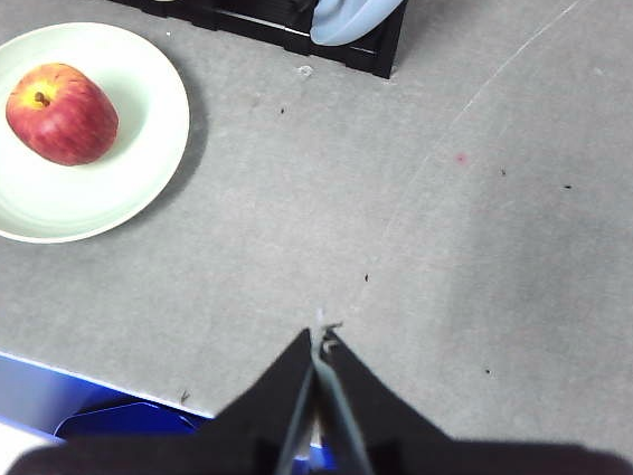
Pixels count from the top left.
Query: What's the depth to point (38, 315)?
[a] 15.1 in
[b] 4.2 in
[c] 2.2 in
[d] 8.0 in
Result: a
Query: Okay, point (295, 77) versus the apple seen at (62, 112): which one's closer to the camera?
[a] point (295, 77)
[b] the apple seen at (62, 112)
Result: b
Query: Please tell me the depth of the plate seen at (121, 173) as seen from the camera.
[a] 9.7 in
[b] 48.8 in
[c] 28.4 in
[d] 16.6 in
Result: d
Query: Which one is deeper in the image, point (71, 39) or point (138, 329)?
[a] point (138, 329)
[b] point (71, 39)
Result: b
